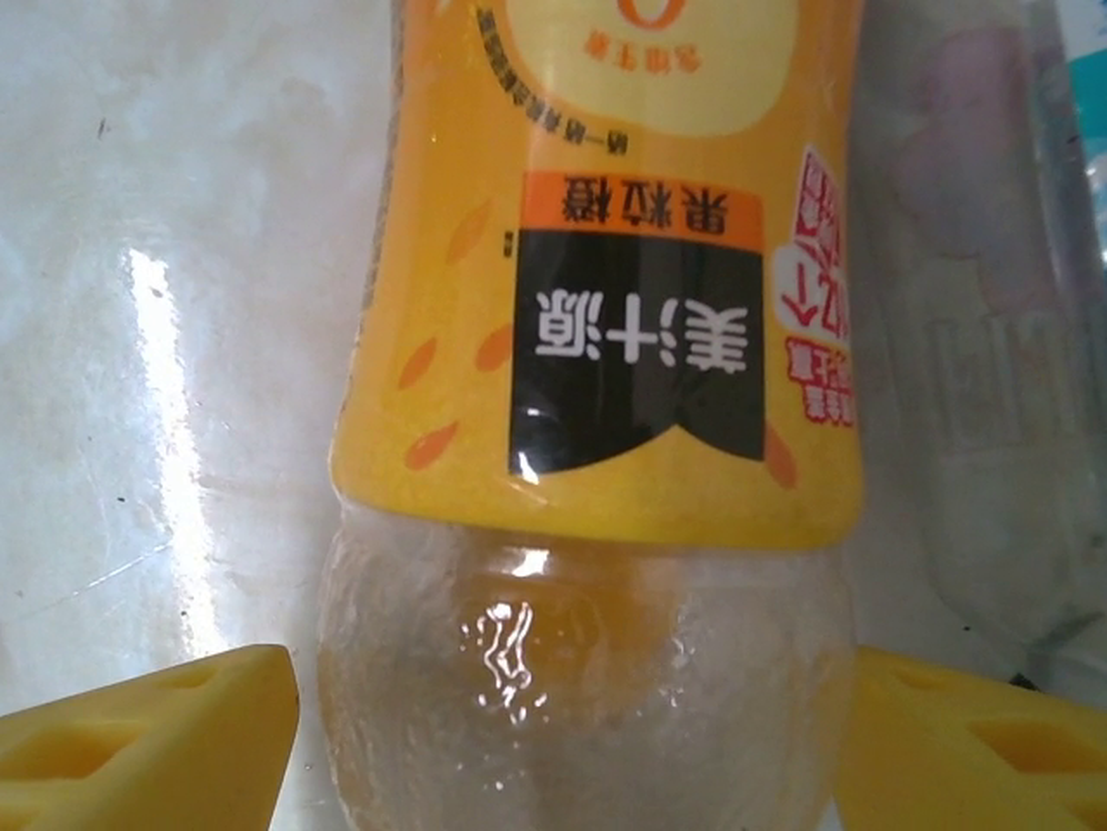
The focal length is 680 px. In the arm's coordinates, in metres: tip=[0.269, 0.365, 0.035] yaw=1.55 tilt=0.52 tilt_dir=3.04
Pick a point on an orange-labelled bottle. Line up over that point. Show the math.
Orange-labelled bottle: pixel (595, 296)
Where the gripper would land: (558, 680)
Gap right in the image: about 0.002 m
Gap up in the image: about 0.046 m
Image right, in the arm's axes = (cos(yaw), sin(yaw)) = (cos(1.55), sin(1.55)) = (0.021, 1.000)
Image up, in the arm's axes = (-sin(yaw), cos(yaw)) = (-1.000, 0.021)
Move = gap right * image right + gap up * image up = 0.002 * (0.021, 1.000) + 0.046 * (-1.000, 0.021) = (-0.046, 0.003) m
New position = tip + move = (0.269, 0.365) + (-0.046, 0.003) = (0.223, 0.368) m
Distance to move = sqrt((-0.046)^2 + 0.003^2) = 0.046 m
Lined up to begin with (within 0.02 m)? 0.046 >= 0.02, so no
